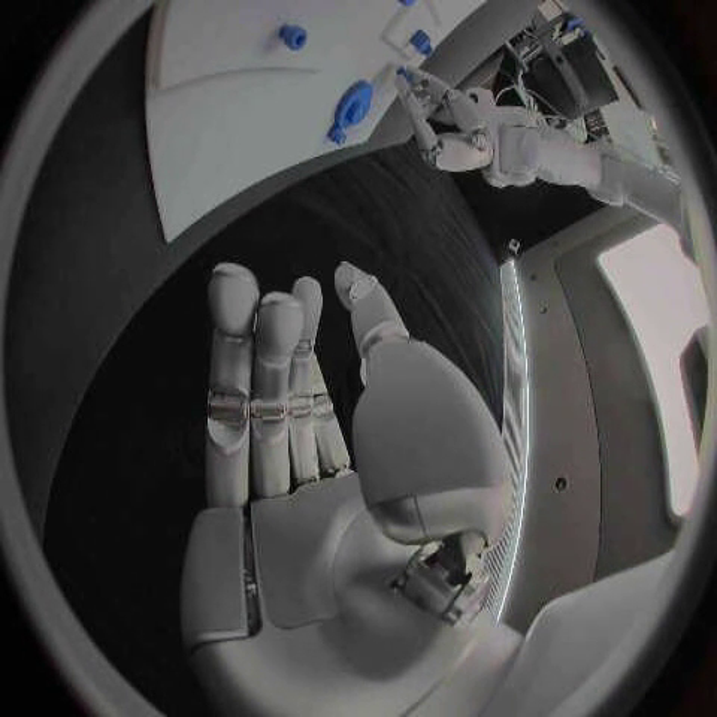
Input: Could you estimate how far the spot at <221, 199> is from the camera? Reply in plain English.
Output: Somewhere near 152 millimeters.
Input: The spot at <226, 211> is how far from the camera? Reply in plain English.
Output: I'd say 188 millimeters.
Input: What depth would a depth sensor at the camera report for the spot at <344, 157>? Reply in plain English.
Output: Maybe 347 millimeters.
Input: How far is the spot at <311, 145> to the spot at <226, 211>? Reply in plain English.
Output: It's about 131 millimeters.
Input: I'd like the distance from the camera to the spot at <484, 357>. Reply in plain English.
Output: 1414 millimeters or so.
